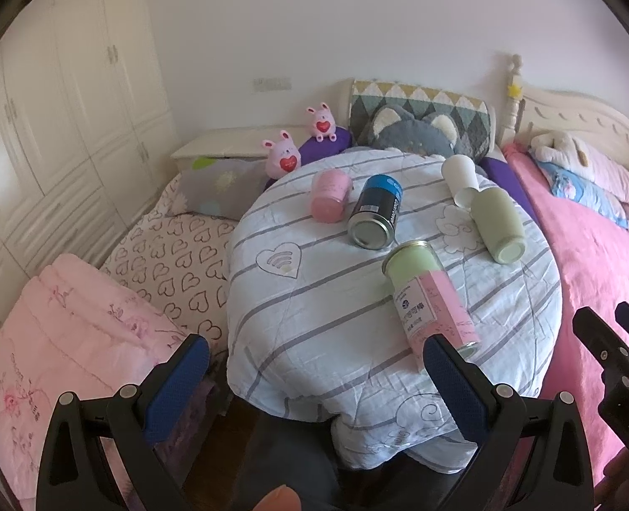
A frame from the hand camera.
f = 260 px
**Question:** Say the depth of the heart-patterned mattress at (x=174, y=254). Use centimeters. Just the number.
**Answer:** 101.0

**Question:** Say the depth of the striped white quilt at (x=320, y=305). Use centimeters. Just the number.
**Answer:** 29.5

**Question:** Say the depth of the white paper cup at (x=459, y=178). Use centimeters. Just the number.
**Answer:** 38.9

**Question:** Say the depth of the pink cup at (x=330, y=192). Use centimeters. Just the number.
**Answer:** 36.8

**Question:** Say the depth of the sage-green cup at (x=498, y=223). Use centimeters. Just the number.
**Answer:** 29.7

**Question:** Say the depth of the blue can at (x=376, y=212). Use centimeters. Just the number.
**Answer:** 31.3

